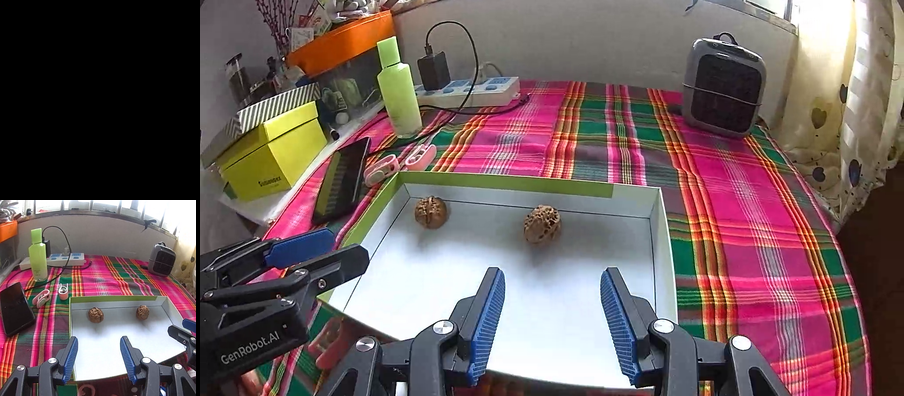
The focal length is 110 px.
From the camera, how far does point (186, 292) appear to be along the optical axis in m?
0.373

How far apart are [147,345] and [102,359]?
0.302 ft

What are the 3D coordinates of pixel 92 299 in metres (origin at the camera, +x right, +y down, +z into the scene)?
(-0.010, 0.004, 0.217)

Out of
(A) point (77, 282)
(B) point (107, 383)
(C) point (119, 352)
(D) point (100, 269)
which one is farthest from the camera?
(D) point (100, 269)

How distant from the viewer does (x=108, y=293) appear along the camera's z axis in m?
0.281

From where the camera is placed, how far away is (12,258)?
40.0cm

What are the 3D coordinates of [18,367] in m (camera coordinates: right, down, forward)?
(-0.061, 0.050, 0.055)

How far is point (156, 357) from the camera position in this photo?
160 millimetres

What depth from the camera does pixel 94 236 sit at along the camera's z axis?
50.3cm

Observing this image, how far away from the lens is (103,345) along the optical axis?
17.3cm

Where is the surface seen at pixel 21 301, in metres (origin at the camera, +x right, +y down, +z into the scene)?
(-0.177, 0.003, 0.212)

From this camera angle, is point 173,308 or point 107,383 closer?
point 107,383

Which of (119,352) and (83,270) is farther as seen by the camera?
(83,270)

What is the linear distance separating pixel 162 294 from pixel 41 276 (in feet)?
1.223

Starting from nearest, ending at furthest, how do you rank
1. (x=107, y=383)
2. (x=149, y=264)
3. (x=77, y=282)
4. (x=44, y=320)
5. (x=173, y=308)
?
(x=107, y=383) → (x=44, y=320) → (x=173, y=308) → (x=77, y=282) → (x=149, y=264)

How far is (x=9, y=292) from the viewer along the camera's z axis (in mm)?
225

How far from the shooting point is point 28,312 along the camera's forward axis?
0.640ft

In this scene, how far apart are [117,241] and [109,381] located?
594mm

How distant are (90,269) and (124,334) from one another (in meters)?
0.258

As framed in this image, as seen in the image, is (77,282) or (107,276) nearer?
(77,282)

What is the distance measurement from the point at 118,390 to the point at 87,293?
217mm

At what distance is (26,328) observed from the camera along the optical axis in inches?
6.99

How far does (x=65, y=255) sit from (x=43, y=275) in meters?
0.142
